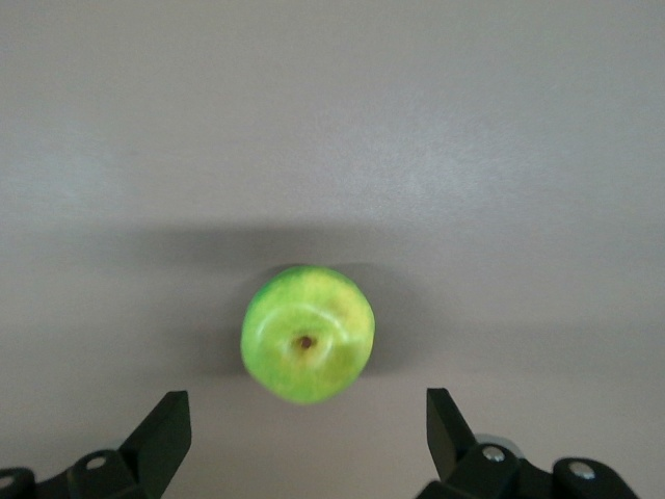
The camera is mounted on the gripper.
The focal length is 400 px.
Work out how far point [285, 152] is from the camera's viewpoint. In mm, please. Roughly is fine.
271

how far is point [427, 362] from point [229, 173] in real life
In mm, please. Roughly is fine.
191

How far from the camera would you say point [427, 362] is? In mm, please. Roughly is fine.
284

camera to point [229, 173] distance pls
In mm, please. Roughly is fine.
274

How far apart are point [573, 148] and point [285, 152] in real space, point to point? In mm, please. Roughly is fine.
190

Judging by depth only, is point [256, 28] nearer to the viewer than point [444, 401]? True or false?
false

